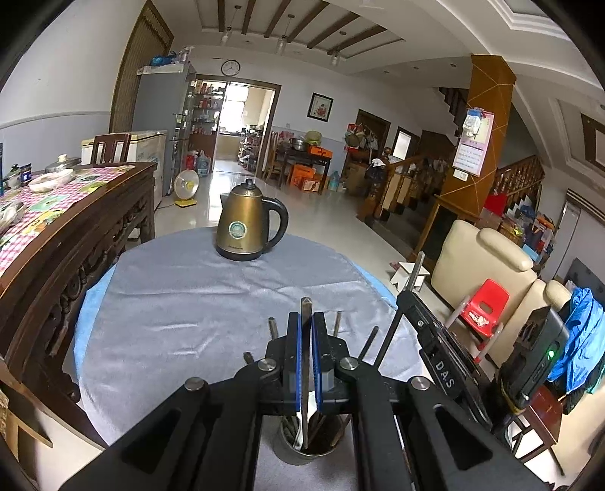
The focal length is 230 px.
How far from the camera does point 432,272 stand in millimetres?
2115

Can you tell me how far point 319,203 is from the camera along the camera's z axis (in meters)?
3.756

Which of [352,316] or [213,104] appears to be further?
[213,104]

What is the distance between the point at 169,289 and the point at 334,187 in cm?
482.4

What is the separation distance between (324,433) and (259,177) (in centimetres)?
471.5

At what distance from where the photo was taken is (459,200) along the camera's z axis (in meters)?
1.861

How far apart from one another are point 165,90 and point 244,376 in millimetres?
3170

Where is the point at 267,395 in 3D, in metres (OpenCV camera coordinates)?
(-0.012, 0.047, 0.069)

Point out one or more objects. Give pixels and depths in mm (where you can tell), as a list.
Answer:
- chopstick (418, 268)
- flat metal utensil handle (305, 305)
- grey cloth (189, 302): 483 mm
- cream armchair (484, 264): 1417 mm
- metal cup (298, 455): 200 mm
- carved wooden table (76, 234)

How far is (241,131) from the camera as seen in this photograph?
4.266 metres

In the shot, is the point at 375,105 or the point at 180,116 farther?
the point at 375,105

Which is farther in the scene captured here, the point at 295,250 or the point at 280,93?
the point at 280,93

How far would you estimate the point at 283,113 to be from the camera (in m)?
4.024

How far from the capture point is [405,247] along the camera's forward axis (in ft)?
8.734

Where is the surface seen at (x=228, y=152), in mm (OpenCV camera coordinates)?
(-1609, -2334, 4505)

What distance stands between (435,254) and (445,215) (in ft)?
1.432

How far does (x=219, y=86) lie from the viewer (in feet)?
10.999

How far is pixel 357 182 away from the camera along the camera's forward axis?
4759mm
